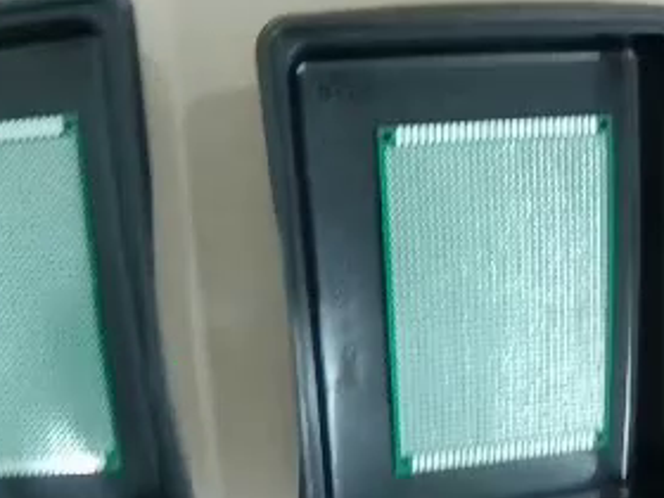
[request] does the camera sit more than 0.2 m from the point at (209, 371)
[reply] yep
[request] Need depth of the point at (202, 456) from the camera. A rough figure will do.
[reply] Approximately 28 cm.
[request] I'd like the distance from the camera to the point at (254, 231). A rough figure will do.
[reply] It's roughly 27 cm from the lens.
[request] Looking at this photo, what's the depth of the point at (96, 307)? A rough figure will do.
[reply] Depth: 27 cm.
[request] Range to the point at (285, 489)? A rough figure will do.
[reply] I'd say 29 cm.
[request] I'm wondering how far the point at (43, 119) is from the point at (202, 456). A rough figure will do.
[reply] Roughly 12 cm in a straight line.
